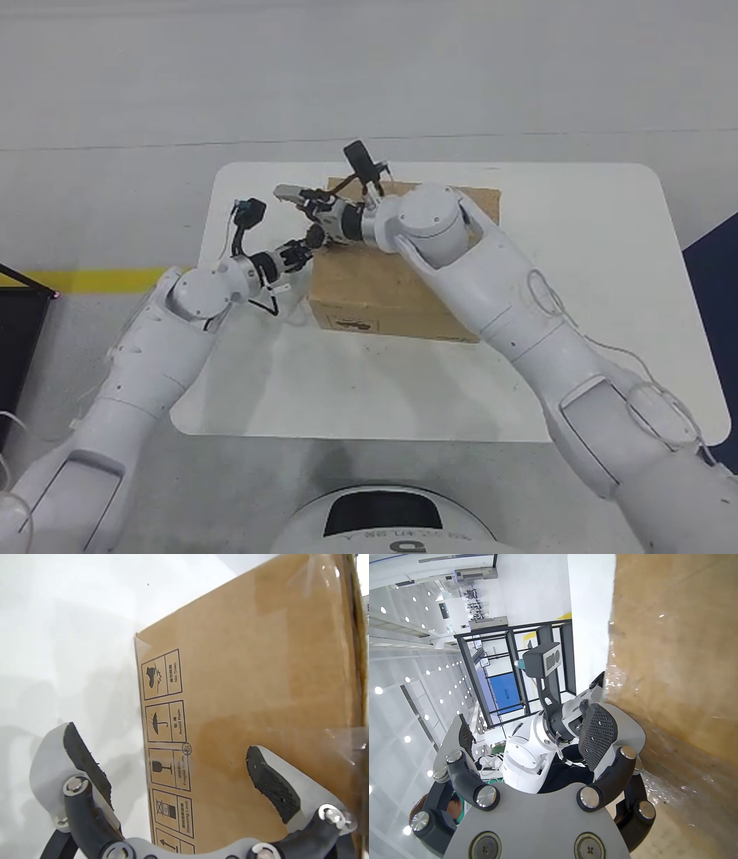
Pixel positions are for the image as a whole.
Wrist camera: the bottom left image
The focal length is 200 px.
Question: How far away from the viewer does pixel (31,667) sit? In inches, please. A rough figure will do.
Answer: Pixel (31,667) sits about 19 in away.

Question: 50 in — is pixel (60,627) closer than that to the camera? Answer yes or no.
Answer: yes

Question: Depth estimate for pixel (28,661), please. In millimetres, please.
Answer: 487 mm, roughly.

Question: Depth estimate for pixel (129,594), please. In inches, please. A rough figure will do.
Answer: Estimated at 29 in.

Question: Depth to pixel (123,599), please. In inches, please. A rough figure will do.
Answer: Roughly 28 in from the viewpoint.

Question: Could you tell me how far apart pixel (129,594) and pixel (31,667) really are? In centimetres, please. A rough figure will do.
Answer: Looks like 43 cm.

